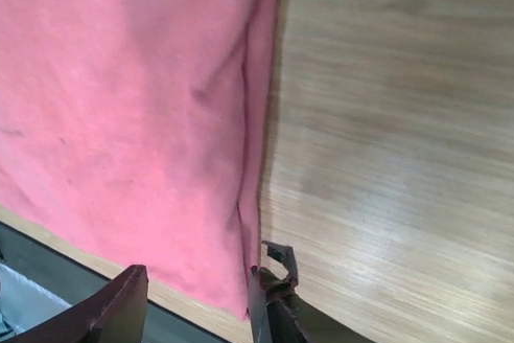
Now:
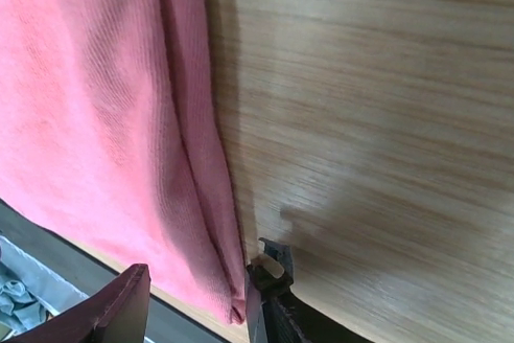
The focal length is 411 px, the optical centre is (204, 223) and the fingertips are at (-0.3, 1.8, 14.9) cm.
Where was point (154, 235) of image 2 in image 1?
[196, 255]
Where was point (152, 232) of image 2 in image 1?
[195, 253]
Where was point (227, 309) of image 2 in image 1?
[245, 308]
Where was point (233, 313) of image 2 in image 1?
[246, 314]
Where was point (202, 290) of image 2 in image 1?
[228, 294]
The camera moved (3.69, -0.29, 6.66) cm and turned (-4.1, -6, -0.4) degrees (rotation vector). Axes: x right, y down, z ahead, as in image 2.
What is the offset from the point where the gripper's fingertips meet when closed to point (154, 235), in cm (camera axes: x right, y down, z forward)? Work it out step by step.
Match in image 1: (196, 255)
Lens distortion: small
With the camera's turn undone = (196, 255) rotated by (4.1, 6, 0.4) degrees = (239, 226)
Disparity in x = 239 - 154 = 85 px
Pixels from centre = 239 - 204 = 35 px
Depth = (focal length · move right - pixels from centre · move ahead) / disparity = (411 · 3.69 - 35 · 6.66) / 85 = (1516.59 - 233.1) / 85 = 1283.49 / 85 = 15.1 cm
Right of the camera = (x - centre x) · depth / focal length = (154 - 204) · 15.1 / 411 = -1.8 cm
Down from the camera = (y - centre y) · depth / focal length = (235 - 223) · 15.1 / 411 = 0.4 cm
Offset = (right, down, depth) - fingertips = (-1.8, 0.4, 15.1) - (-0.3, 1.8, 14.9) = (-1.5, -1.4, 0.2) cm
Between the fingers? maybe
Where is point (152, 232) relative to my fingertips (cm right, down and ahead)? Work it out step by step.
Match in image 1: (195, 253)
Lens distortion: small
With the camera's turn undone = (195, 253) rotated by (4.1, 6, 0.4) degrees = (238, 224)
Disparity in x = 238 - 152 = 86 px
Pixels from centre = 238 - 204 = 34 px
Depth = (focal length · move right - pixels from centre · move ahead) / disparity = (411 · 3.69 - 34 · 6.66) / 86 = (1516.59 - 226.44) / 86 = 1290.15 / 86 = 15.0 cm
Right of the camera = (x - centre x) · depth / focal length = (152 - 204) · 15.0 / 411 = -1.9 cm
Down from the camera = (y - centre y) · depth / focal length = (232 - 223) · 15.0 / 411 = 0.3 cm
Offset = (right, down, depth) - fingertips = (-1.9, 0.3, 15.0) - (-0.3, 1.8, 14.9) = (-1.6, -1.5, 0.1) cm
Between the fingers? maybe
